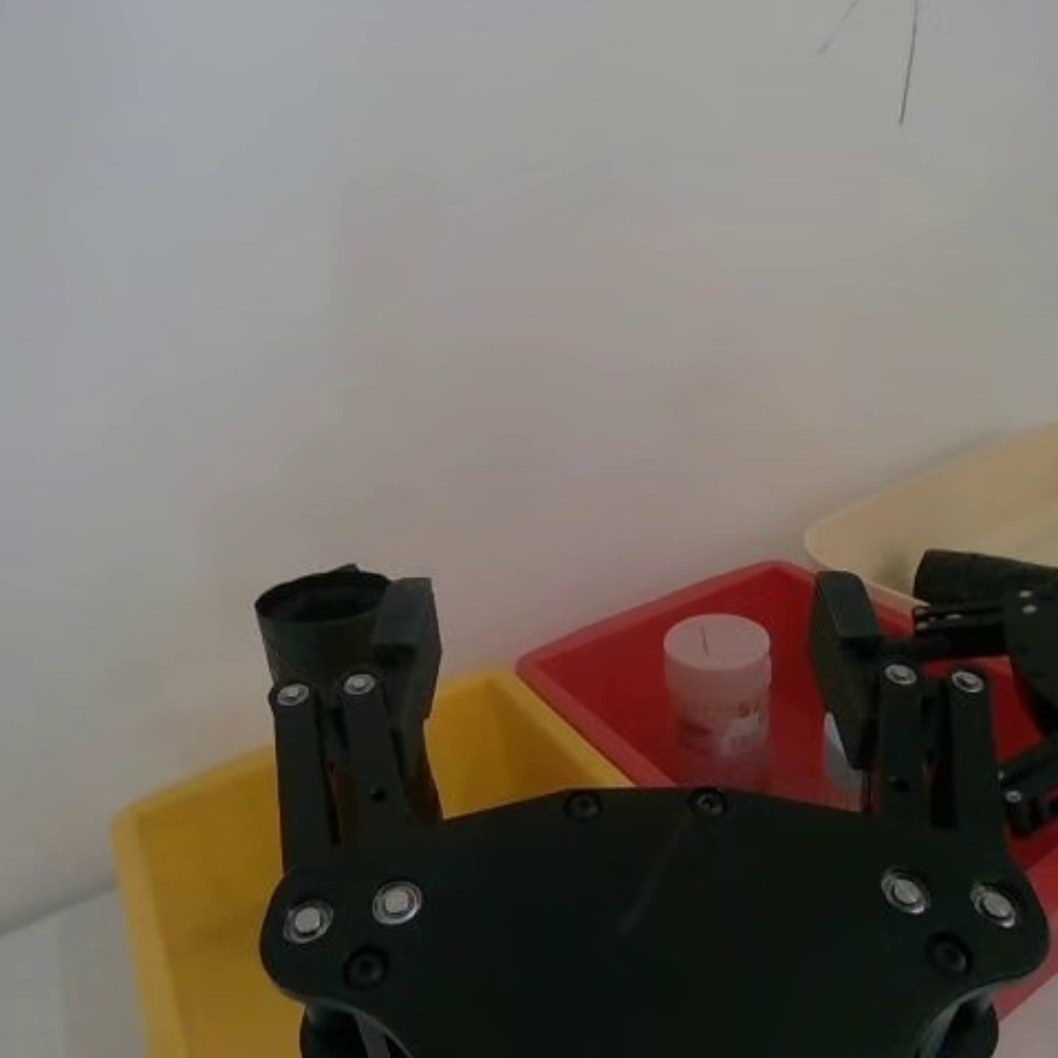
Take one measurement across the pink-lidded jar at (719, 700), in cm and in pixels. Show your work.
True size ≈ 4.7 cm
Edge pixels: (671, 700), (768, 700)
Size in the image = 768 - 671 = 97 px
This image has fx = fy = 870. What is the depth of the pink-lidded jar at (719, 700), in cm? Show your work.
Distance from the camera = focal length · true size / size in the image = 870 · 4.7 / 97 = 42.2 cm
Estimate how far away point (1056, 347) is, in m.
0.72
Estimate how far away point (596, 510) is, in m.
0.49
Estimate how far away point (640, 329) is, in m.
0.48
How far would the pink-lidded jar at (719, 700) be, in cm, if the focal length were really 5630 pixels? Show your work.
Distance from the camera = focal length · true size / size in the image = 5630 · 4.7 / 97 = 272.8 cm
